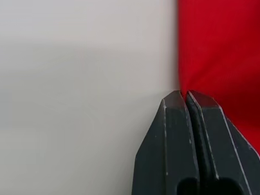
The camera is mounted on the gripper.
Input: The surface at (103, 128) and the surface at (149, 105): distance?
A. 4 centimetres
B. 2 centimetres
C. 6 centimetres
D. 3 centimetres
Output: B.
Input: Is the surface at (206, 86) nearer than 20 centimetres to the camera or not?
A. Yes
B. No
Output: A.
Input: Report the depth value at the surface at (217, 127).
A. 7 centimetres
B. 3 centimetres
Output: A.
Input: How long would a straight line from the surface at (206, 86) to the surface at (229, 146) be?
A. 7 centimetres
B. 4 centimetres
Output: B.
